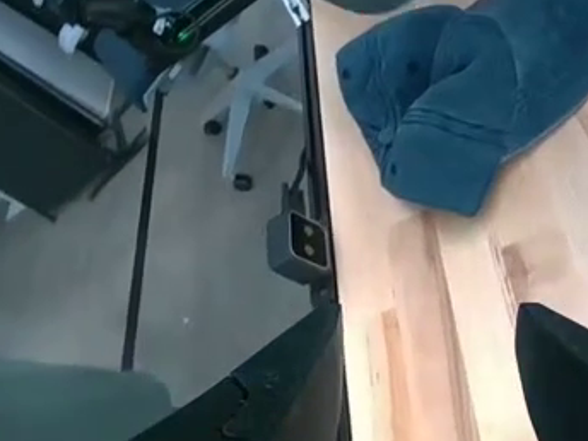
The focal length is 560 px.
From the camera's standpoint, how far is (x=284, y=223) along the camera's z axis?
44.5 cm

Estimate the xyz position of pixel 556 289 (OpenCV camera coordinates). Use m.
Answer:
(0.165, 0.044, 0.327)

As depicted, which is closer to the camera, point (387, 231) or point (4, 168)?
point (387, 231)

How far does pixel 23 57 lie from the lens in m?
3.022

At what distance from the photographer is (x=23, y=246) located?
356.8 centimetres

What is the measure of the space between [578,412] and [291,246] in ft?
1.184

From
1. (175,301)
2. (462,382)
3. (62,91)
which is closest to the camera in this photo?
(462,382)

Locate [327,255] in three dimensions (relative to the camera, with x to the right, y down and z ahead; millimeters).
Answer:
(29, 29, 457)

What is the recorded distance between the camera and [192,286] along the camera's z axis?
86.82 inches

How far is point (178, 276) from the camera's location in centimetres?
230.4

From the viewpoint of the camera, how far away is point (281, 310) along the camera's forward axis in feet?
5.919

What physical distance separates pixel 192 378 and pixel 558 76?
181.6 cm

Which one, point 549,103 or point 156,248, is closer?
point 549,103

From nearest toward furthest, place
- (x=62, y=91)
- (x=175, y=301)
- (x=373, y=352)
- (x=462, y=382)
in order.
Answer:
(x=462, y=382), (x=373, y=352), (x=175, y=301), (x=62, y=91)

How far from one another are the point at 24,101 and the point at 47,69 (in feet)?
0.992

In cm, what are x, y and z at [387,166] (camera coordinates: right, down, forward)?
(7.1, -4.1, 41.5)

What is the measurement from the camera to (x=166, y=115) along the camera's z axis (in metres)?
2.965

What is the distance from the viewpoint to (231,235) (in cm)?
215.7

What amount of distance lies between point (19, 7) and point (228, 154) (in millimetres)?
1396

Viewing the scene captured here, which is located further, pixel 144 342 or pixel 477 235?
pixel 144 342

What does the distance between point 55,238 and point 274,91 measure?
1824 millimetres

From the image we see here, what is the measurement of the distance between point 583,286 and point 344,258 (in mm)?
196

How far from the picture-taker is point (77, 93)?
3248 mm
